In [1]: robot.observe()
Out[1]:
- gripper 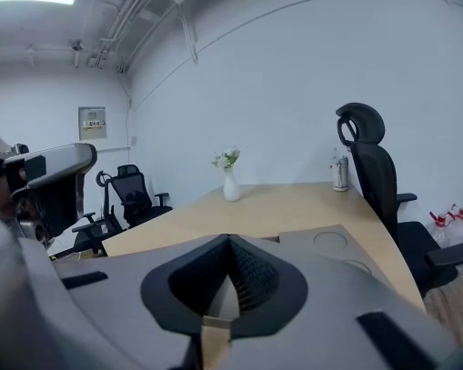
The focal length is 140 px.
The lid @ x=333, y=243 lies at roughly 0.27 meters from the camera.
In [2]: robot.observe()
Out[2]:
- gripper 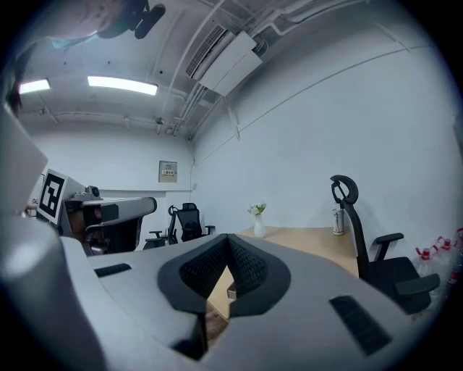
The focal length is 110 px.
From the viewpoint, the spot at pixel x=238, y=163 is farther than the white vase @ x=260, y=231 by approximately 0.77 meters.
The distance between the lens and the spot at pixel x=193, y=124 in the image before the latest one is 1.30 meters.
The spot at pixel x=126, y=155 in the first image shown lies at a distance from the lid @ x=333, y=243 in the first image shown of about 2.92 meters.
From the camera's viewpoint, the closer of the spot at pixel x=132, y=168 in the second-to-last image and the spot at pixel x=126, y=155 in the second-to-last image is the spot at pixel x=132, y=168 in the second-to-last image.
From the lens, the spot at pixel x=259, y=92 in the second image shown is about 1.33 meters away.
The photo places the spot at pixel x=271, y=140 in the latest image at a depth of 1.21 meters.
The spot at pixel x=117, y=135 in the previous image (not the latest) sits 1.91 meters from the camera.
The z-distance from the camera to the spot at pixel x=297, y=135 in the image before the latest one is 0.84 meters.
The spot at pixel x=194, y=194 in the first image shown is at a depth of 1.57 meters.
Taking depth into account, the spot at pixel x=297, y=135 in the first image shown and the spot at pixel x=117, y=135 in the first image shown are 2.76 meters apart.
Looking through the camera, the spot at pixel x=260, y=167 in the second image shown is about 1.34 meters away.
